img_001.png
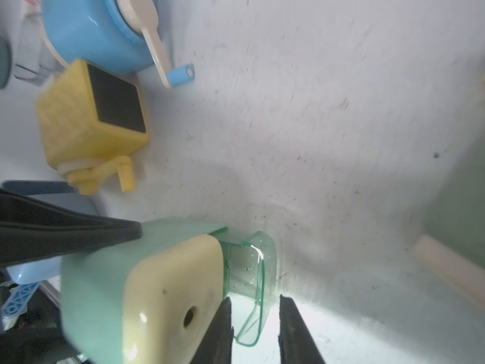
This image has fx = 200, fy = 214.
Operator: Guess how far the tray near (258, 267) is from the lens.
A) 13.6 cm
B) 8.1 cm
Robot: A)
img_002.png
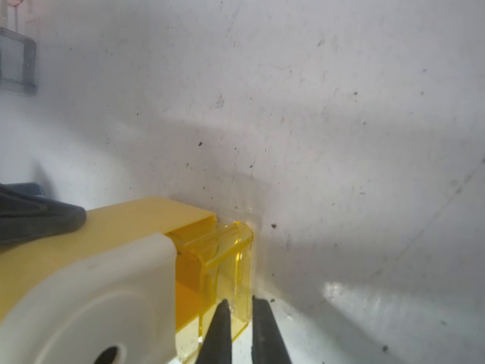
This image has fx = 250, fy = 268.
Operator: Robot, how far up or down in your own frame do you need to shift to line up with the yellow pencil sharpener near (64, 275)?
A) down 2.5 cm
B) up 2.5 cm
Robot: B)
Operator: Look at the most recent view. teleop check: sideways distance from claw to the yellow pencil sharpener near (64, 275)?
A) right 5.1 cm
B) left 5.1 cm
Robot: B)
